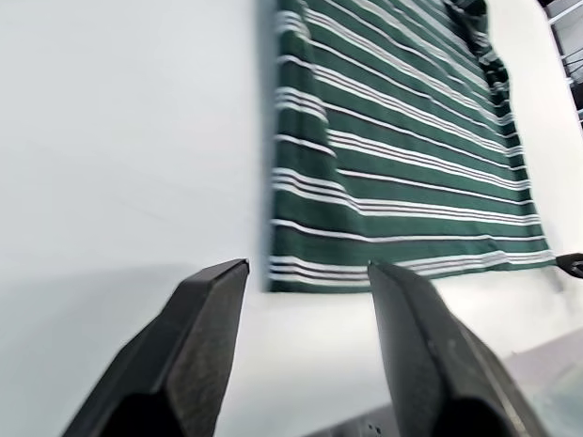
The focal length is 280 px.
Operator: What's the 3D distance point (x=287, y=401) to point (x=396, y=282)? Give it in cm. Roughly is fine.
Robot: approximately 8 cm
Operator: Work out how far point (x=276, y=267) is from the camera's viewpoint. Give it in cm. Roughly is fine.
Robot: approximately 13 cm
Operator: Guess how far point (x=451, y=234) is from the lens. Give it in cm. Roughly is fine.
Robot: approximately 22 cm
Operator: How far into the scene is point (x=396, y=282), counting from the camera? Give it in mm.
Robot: approximately 74 mm
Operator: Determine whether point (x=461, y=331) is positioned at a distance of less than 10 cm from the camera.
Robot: yes
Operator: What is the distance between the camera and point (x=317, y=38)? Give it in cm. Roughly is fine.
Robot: approximately 18 cm
